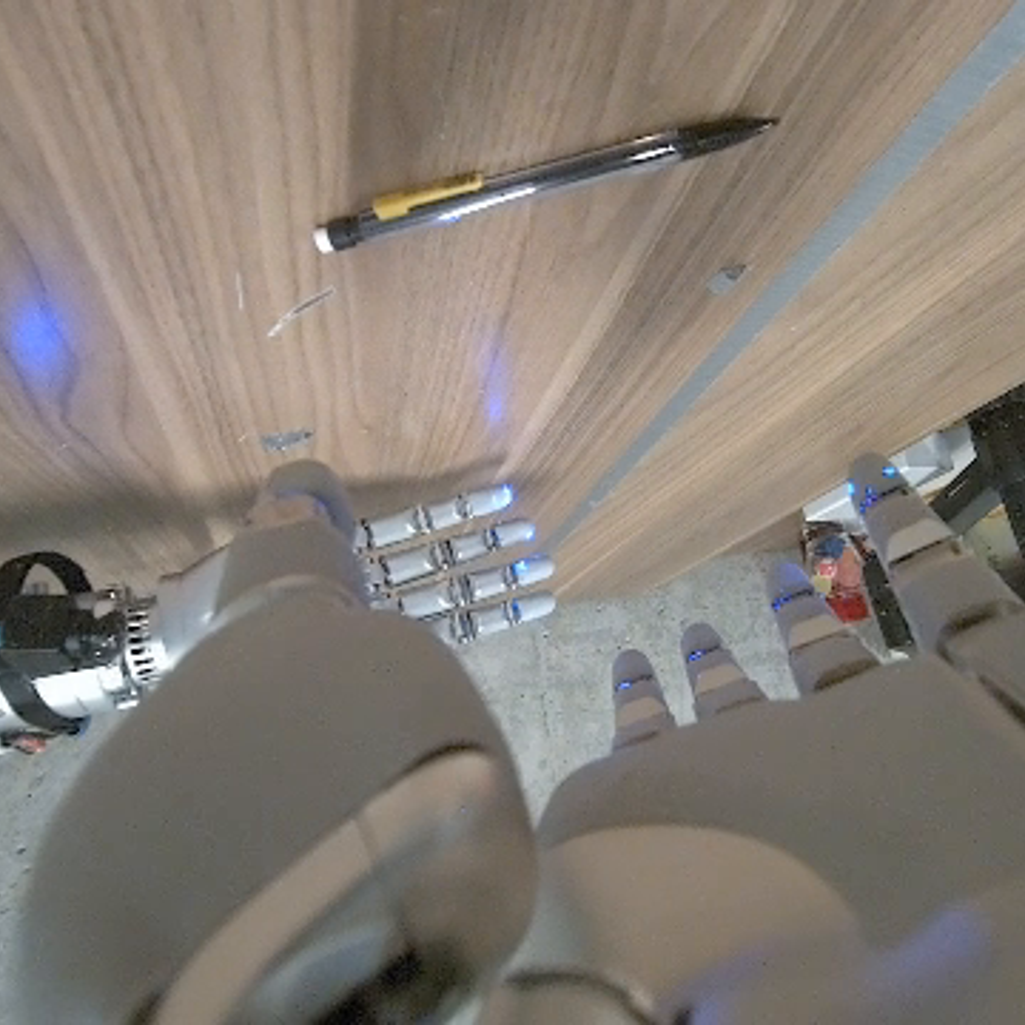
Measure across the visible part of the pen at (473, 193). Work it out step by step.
True span ≈ 14.4 cm
Endpoints: (313, 235), (759, 119)
Span in pixels = sqrt((759 - 313)^2 + (235 - 119)^2) = 461 px
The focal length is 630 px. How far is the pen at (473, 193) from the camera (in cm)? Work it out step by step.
Distance = focal length * true span / span in pixels = 630 * 14.4 / 461 = 19.7 cm
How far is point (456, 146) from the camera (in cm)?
18.4
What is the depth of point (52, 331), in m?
0.22
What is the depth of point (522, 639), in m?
0.86
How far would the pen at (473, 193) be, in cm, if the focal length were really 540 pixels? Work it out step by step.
Distance = focal length * true span / span in pixels = 540 * 14.4 / 461 = 16.9 cm
